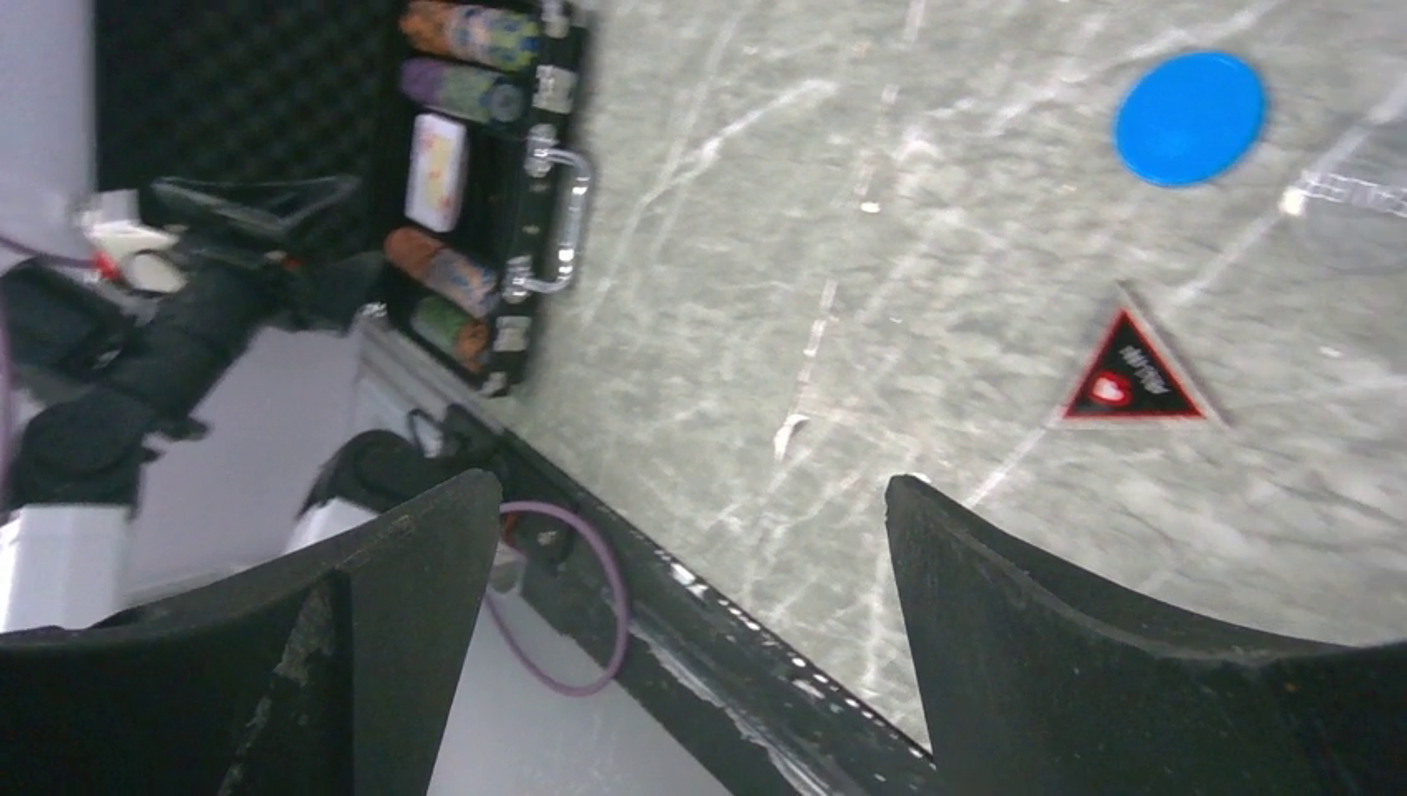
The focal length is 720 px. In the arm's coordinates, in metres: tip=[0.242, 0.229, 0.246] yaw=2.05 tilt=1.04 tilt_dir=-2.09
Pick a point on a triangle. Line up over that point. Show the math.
Triangle: pixel (1135, 385)
Spot straight below the gripper: (1062, 412)
Offset right in the picture ≈ 0.029 m
Offset up in the picture ≈ 0.013 m
Picture right, in the arm's axes = (cos(yaw), sin(yaw)) = (cos(2.05), sin(2.05)) = (-0.461, 0.887)
Picture up, in the arm's axes = (-sin(yaw), cos(yaw)) = (-0.887, -0.461)
Move = offset right × picture right + offset up × picture up = 0.029 × (-0.461, 0.887) + 0.013 × (-0.887, -0.461) = (-0.025, 0.020) m
Target = tip + move = (0.242, 0.229) + (-0.025, 0.020) = (0.217, 0.249) m
Length of the move = √((-0.025)² + 0.020²) = 0.032 m
Lined up before the move (within 0.02 m)? 0.032 ≥ 0.02, so no
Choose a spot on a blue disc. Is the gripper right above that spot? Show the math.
Blue disc: pixel (1188, 120)
Spot straight below the gripper: (1062, 412)
Offset right in the picture ≈ 0.046 m
Offset up in the picture ≈ 0.117 m
Picture right, in the arm's axes = (cos(yaw), sin(yaw)) = (cos(2.05), sin(2.05)) = (-0.461, 0.887)
Picture up, in the arm's axes = (-sin(yaw), cos(yaw)) = (-0.887, -0.461)
Move = offset right × picture right + offset up × picture up = 0.046 × (-0.461, 0.887) + 0.117 × (-0.887, -0.461) = (-0.125, -0.013) m
Target = tip + move = (0.242, 0.229) + (-0.125, -0.013) = (0.117, 0.216) m
Length of the move = √((-0.125)² + (-0.013)²) = 0.126 m
Lined up (within 0.02 m)? 0.126 ≥ 0.02, so no
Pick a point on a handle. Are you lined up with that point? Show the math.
Handle: pixel (545, 156)
Spot straight below the gripper: (1062, 412)
Offset right in the picture ≈ -0.336 m
Offset up in the picture ≈ 0.166 m
Picture right, in the arm's axes = (cos(yaw), sin(yaw)) = (cos(2.05), sin(2.05)) = (-0.461, 0.887)
Picture up, in the arm's axes = (-sin(yaw), cos(yaw)) = (-0.887, -0.461)
Move = offset right × picture right + offset up × picture up = -0.336 × (-0.461, 0.887) + 0.166 × (-0.887, -0.461) = (0.008, -0.375) m
Target = tip + move = (0.242, 0.229) + (0.008, -0.375) = (0.250, -0.146) m
Length of the move = √(0.008² + (-0.375)²) = 0.375 m
Lined up (within 0.02 m)? 0.375 ≥ 0.02, so no
